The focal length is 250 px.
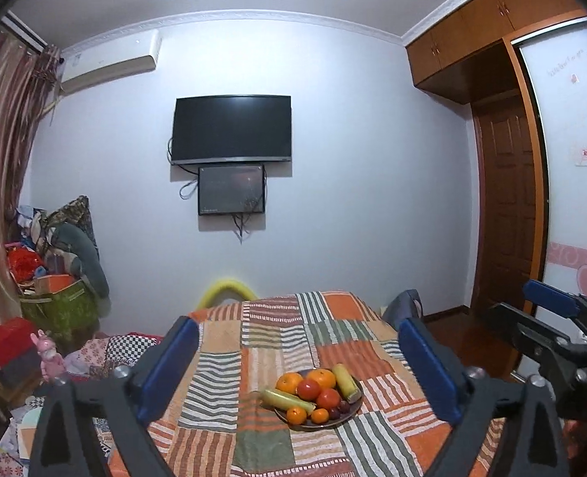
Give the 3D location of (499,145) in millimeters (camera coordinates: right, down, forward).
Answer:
(1735, -812, 1504)

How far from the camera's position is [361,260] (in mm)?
1723

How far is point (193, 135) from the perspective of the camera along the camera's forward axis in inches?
52.77

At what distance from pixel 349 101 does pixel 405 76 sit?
658 millimetres

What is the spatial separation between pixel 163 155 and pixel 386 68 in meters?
1.783

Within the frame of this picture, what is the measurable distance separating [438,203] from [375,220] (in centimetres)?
64.3

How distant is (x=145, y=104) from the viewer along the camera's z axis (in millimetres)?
1305

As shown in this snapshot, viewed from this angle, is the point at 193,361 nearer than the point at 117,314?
Yes

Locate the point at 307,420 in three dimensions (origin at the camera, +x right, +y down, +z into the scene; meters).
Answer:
(0.024, 0.352, 0.398)

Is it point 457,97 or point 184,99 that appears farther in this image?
point 457,97

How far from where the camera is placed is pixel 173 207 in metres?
1.435

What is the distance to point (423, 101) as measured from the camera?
170.1 centimetres

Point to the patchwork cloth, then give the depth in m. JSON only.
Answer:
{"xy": [257, 443], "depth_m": 0.342}

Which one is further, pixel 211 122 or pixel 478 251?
pixel 478 251

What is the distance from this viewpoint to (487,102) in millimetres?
1510

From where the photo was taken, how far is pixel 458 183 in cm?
185.3

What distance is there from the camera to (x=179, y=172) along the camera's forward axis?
1.419 m

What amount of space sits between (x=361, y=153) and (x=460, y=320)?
5.705ft
